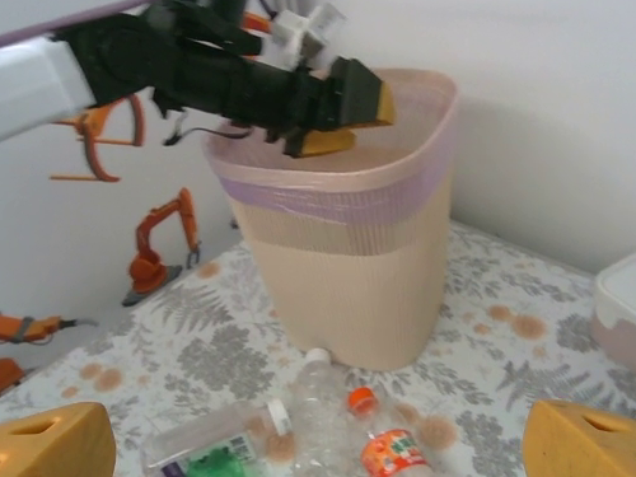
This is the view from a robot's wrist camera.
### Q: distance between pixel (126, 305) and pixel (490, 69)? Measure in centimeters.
70.5 cm

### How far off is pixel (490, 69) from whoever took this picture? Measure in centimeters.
70.3 cm

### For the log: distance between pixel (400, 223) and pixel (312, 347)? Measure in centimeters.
24.7 cm

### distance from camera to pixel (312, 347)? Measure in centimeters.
65.2 cm

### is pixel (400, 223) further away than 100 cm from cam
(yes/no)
no

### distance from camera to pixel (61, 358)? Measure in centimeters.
74.6 cm

